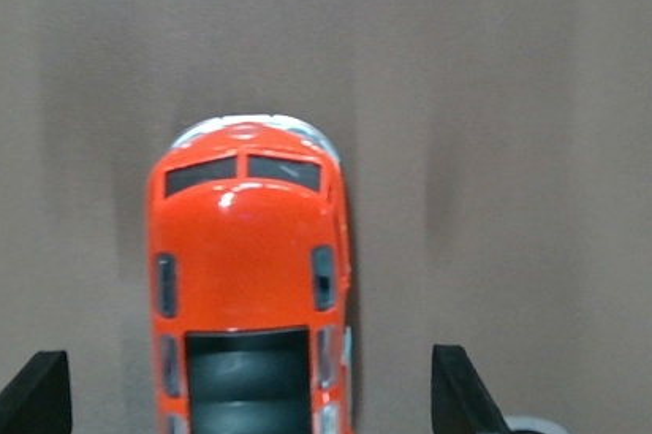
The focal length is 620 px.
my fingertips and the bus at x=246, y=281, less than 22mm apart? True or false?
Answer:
False.
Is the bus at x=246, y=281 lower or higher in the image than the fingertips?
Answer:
Higher.
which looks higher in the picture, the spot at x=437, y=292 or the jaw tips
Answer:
The spot at x=437, y=292.
